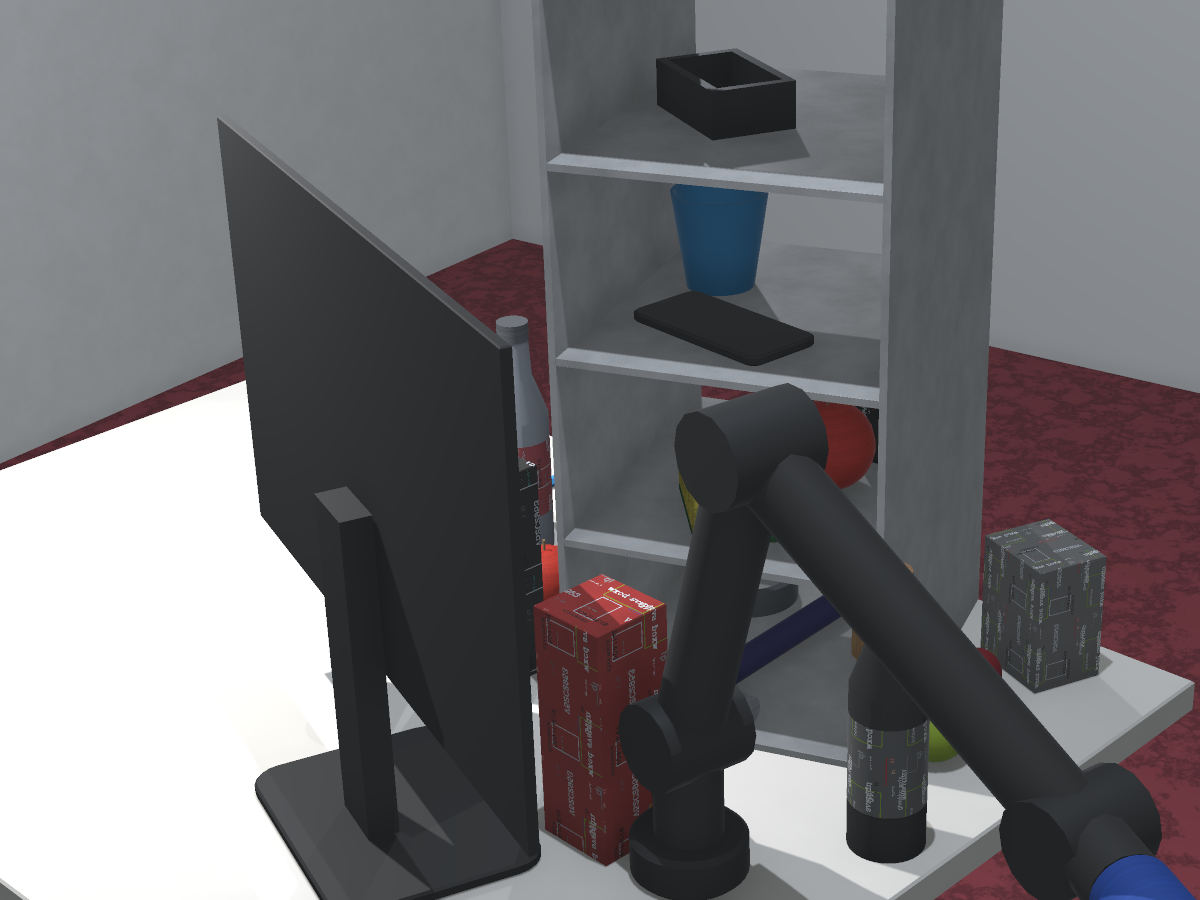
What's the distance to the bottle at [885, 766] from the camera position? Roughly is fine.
about 160cm
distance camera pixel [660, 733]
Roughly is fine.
about 155cm
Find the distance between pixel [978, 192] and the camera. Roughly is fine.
about 179cm
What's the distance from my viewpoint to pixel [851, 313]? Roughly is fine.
about 178cm
